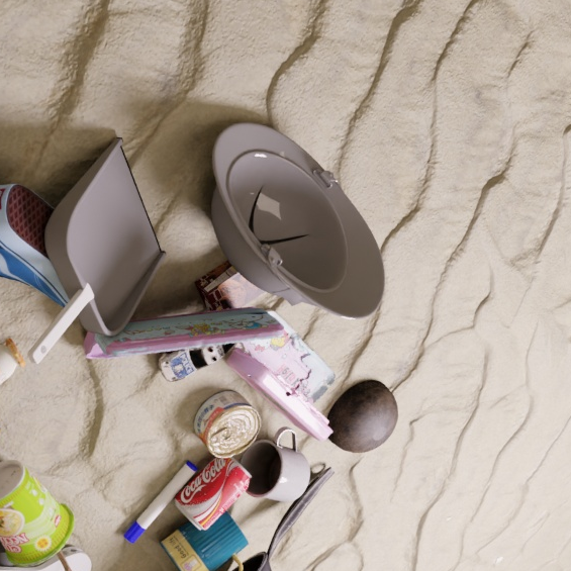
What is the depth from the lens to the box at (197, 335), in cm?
108.6
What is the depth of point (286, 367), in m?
1.228
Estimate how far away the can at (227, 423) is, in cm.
128.0
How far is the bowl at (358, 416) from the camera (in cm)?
141.7
